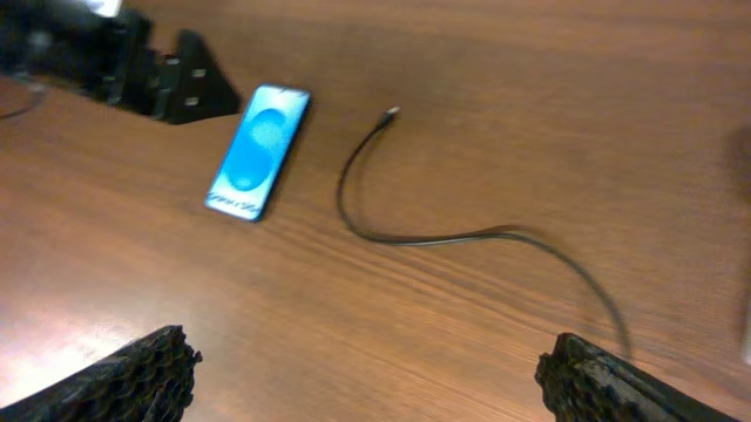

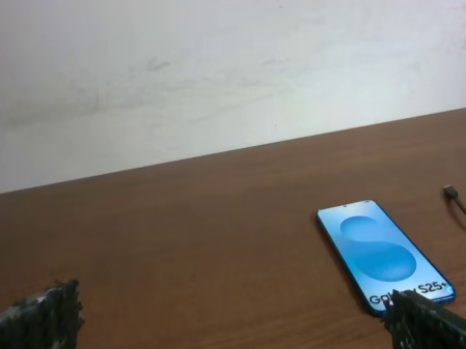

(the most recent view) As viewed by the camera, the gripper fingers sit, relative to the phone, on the left.
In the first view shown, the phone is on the left.
